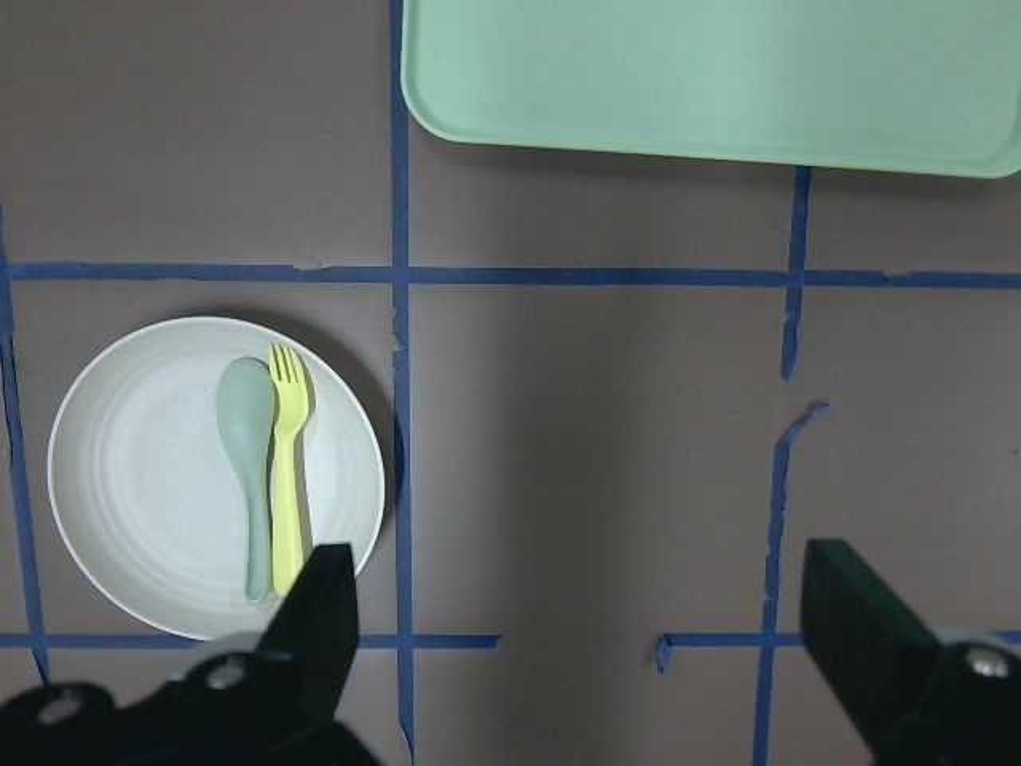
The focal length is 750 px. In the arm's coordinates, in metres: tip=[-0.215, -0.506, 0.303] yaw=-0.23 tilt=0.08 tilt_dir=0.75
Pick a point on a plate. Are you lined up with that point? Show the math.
Plate: pixel (147, 501)
Going straight down, the gripper lands at: (532, 374)
Error right in the image ≈ -0.243 m
Error up in the image ≈ -0.076 m
Image right, in the arm's axes = (cos(yaw), sin(yaw)) = (cos(-0.23), sin(-0.23)) = (0.974, -0.228)
Image up, in the arm's axes = (-sin(yaw), cos(yaw)) = (0.228, 0.974)
Move = error right × image right + error up × image up = -0.243 × (0.974, -0.228) + (-0.076) × (0.228, 0.974) = (-0.254, -0.019) m
New position = tip + move = (-0.215, -0.506) + (-0.254, -0.019) = (-0.469, -0.525) m
Distance to move = √((-0.254)² + (-0.019)²) = 0.255 m
Lined up (within 0.02 m)? 0.255 ≥ 0.02, so no
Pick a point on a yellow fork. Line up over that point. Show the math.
Yellow fork: pixel (284, 363)
Going straight down, the gripper lands at: (532, 374)
Error right in the image ≈ -0.145 m
Error up in the image ≈ 0.011 m
Image right, in the arm's axes = (cos(yaw), sin(yaw)) = (cos(-0.23), sin(-0.23)) = (0.974, -0.228)
Image up, in the arm's axes = (-sin(yaw), cos(yaw)) = (0.228, 0.974)
Move = error right × image right + error up × image up = -0.145 × (0.974, -0.228) + 0.011 × (0.228, 0.974) = (-0.139, 0.044) m
New position = tip + move = (-0.215, -0.506) + (-0.139, 0.044) = (-0.354, -0.462) m
Distance to move = √((-0.139)² + 0.044²) = 0.146 m
Lined up before the move (within 0.02 m)? 0.146 ≥ 0.02, so no
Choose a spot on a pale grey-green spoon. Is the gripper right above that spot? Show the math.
Pale grey-green spoon: pixel (246, 398)
Going straight down, the gripper lands at: (532, 374)
Error right in the image ≈ -0.171 m
Error up in the image ≈ -0.009 m
Image right, in the arm's axes = (cos(yaw), sin(yaw)) = (cos(-0.23), sin(-0.23)) = (0.974, -0.228)
Image up, in the arm's axes = (-sin(yaw), cos(yaw)) = (0.228, 0.974)
Move = error right × image right + error up × image up = -0.171 × (0.974, -0.228) + (-0.009) × (0.228, 0.974) = (-0.169, 0.030) m
New position = tip + move = (-0.215, -0.506) + (-0.169, 0.030) = (-0.384, -0.476) m
Distance to move = √((-0.169)² + 0.030²) = 0.172 m
Lined up (within 0.02 m)? 0.172 ≥ 0.02, so no
